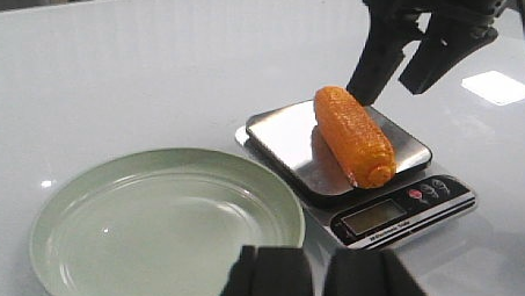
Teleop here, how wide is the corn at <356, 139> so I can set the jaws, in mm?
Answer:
Best guess: 43 millimetres.
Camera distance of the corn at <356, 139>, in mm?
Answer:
It's 463 millimetres away.
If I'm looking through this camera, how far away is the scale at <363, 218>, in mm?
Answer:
462 millimetres from the camera.
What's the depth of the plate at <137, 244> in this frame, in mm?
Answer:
Its depth is about 436 millimetres.
